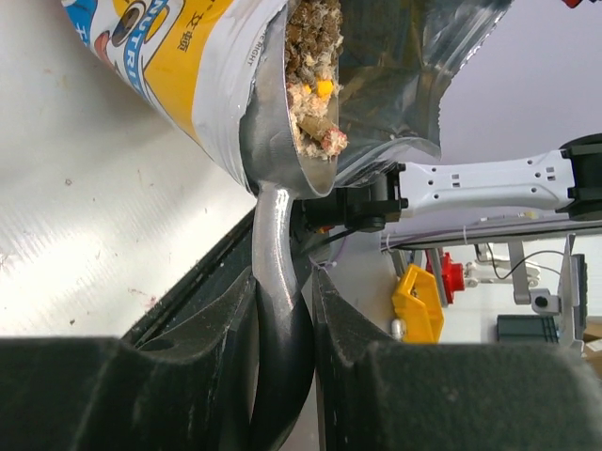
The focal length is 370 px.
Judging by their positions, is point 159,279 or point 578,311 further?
point 578,311

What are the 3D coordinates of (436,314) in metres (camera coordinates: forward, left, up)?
(0.961, -0.349, -0.221)

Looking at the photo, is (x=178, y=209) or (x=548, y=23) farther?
(x=548, y=23)

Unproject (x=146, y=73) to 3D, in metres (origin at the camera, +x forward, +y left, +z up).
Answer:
(0.166, 0.071, 0.071)

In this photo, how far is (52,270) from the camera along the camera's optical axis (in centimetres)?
24.2

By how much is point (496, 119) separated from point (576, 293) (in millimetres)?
325

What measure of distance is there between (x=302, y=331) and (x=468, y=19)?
17.7 centimetres

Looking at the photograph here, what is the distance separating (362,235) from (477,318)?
262.6cm

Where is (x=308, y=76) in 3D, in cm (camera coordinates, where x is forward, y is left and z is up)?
(16.2, -0.2, 6.8)

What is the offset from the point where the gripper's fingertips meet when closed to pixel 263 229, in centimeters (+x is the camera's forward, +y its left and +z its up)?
(-2.1, 0.7, 1.9)

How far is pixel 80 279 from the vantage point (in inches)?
10.13

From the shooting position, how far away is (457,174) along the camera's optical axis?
0.45 metres

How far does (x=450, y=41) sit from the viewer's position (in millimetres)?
192

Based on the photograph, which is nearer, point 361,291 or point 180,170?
point 180,170

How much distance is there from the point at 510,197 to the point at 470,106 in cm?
29.8

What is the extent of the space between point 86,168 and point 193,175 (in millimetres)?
108

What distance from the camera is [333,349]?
71 mm

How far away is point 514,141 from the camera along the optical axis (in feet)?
2.21

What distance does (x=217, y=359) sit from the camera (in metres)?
0.07

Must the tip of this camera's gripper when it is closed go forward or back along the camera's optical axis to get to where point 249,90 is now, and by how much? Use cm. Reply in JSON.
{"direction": "back", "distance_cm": 2.9}

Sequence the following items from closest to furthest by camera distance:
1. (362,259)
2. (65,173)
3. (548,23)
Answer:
1. (65,173)
2. (548,23)
3. (362,259)

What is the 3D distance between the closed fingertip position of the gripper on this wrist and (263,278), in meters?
0.03

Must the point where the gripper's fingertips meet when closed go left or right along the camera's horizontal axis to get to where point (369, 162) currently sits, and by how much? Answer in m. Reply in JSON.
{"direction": "right", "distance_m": 0.044}

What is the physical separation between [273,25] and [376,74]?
0.10m

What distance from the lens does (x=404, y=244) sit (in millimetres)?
868

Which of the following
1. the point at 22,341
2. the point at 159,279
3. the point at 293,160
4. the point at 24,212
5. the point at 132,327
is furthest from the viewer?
the point at 159,279

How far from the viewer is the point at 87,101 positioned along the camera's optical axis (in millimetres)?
275
